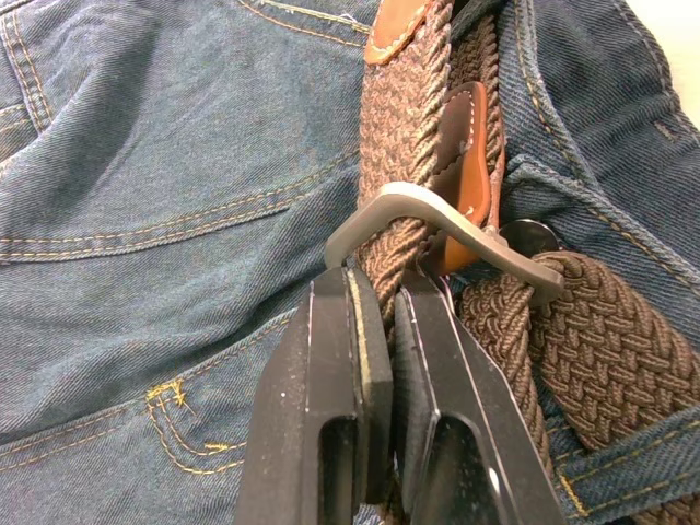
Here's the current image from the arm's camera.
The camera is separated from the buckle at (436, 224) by 3.1 inches.
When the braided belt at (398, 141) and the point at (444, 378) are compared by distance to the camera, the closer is the point at (444, 378).
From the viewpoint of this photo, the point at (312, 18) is 7.5 inches away.
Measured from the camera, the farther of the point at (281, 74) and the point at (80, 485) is the point at (281, 74).
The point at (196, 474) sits 5.8 inches from the camera.
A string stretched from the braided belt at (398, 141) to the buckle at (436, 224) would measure 0.8 inches.
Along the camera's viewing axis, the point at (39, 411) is 6.3 inches out.
